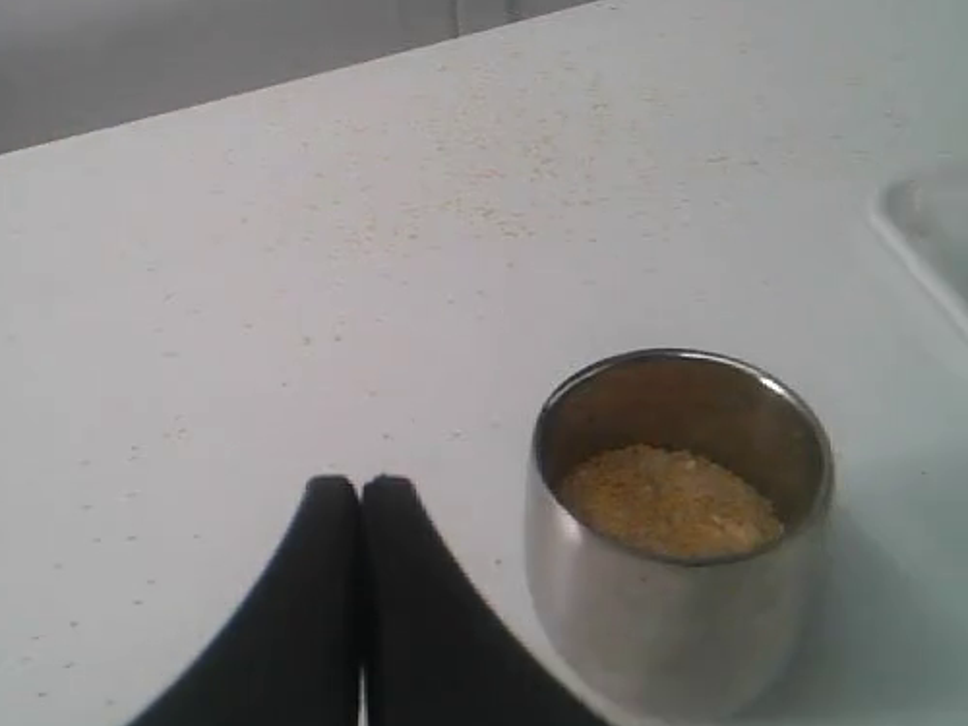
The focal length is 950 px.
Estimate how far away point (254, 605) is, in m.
0.086
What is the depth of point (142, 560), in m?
0.331
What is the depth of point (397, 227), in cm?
45.7
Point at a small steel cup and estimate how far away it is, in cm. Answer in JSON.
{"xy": [672, 635], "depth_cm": 22.2}
